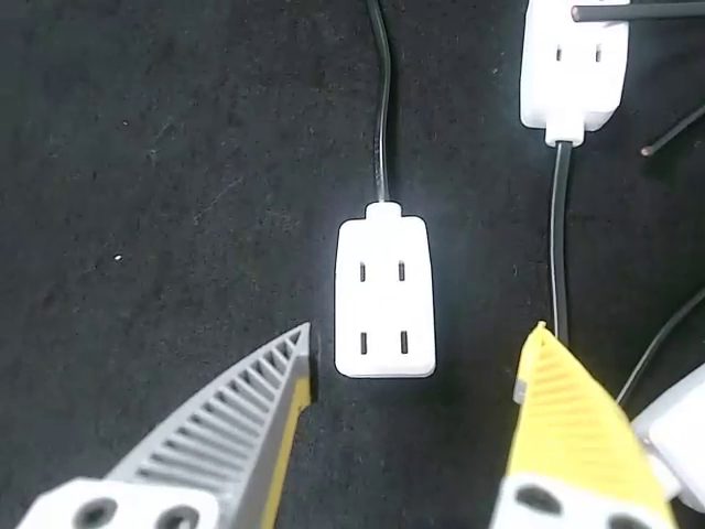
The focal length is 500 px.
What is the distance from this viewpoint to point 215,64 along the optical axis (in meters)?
0.194

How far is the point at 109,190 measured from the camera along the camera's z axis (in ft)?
0.618

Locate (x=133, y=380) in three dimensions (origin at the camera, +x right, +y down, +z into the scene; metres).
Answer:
(-0.070, 0.041, 0.171)

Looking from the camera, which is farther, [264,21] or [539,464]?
[264,21]

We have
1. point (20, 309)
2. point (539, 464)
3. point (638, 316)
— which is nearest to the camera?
point (539, 464)

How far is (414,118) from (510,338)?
83 mm

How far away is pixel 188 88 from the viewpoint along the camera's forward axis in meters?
0.193

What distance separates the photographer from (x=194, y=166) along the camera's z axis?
18.6 centimetres

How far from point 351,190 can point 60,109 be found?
123 millimetres

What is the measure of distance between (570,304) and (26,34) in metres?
0.237

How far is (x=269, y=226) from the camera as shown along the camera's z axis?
0.177 meters

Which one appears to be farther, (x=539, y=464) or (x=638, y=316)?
(x=638, y=316)

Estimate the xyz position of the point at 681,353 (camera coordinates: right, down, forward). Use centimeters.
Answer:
(10.3, 2.9, 15.2)

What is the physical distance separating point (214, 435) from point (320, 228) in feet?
0.313

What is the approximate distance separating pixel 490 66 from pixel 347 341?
0.111 metres

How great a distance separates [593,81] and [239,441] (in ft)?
0.482

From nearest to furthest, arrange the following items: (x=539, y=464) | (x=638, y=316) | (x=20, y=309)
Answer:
(x=539, y=464)
(x=638, y=316)
(x=20, y=309)

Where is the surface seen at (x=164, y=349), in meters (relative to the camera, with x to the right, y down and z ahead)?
(-0.060, 0.031, 0.172)

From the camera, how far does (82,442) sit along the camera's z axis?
0.168 meters

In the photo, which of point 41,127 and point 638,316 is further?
point 41,127

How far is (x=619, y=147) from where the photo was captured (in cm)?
16.8

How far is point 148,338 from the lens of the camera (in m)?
0.173

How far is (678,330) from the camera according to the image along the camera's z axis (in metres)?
0.153
